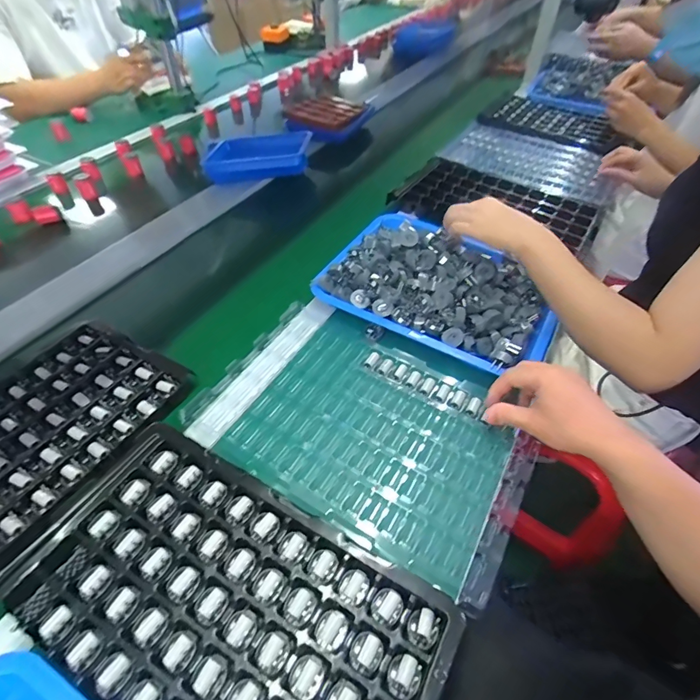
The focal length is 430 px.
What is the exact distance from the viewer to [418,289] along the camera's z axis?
59.1 centimetres

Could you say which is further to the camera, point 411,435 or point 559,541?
point 559,541

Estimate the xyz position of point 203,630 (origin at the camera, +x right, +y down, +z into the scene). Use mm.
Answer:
(-120, 229, 351)

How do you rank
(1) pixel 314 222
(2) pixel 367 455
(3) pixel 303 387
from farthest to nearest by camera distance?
1. (1) pixel 314 222
2. (3) pixel 303 387
3. (2) pixel 367 455

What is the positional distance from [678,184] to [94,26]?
5.317 feet

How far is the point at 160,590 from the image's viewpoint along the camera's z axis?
370 millimetres

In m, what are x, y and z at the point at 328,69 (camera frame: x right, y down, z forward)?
(-0.073, -0.944, 1.456)

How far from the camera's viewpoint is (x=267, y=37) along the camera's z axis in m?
1.588

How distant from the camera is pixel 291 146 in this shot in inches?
38.27

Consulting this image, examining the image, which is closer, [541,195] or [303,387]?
[303,387]

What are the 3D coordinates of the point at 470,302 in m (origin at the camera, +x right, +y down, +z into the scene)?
(0.163, -0.064, 0.581)

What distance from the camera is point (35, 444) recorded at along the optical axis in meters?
0.476

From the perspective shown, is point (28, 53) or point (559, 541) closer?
point (559, 541)

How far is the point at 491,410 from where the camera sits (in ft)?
1.594

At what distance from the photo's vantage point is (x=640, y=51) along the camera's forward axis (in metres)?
1.306

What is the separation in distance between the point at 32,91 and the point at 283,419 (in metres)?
1.177

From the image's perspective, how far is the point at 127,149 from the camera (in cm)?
100.7

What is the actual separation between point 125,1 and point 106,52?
0.392 m

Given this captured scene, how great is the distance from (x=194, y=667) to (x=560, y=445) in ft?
1.280

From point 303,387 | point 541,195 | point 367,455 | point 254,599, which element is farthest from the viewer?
point 541,195

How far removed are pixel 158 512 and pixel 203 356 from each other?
1.058 m

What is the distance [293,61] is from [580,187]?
1095 millimetres

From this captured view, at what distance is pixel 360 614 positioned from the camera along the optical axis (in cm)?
35.8
